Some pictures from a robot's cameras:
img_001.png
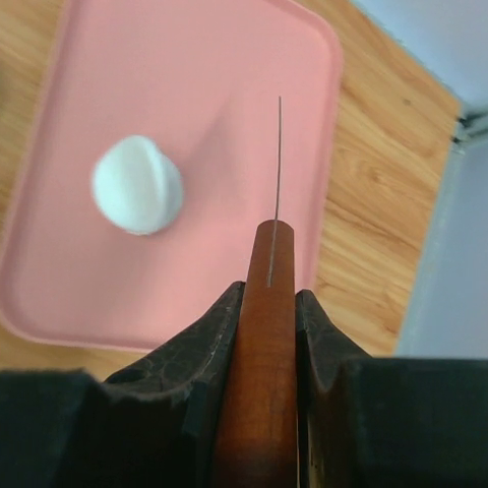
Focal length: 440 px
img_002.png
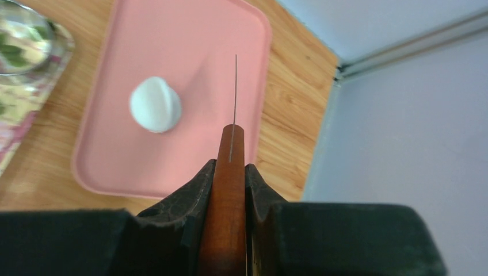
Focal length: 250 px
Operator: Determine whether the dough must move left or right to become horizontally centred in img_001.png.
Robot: right
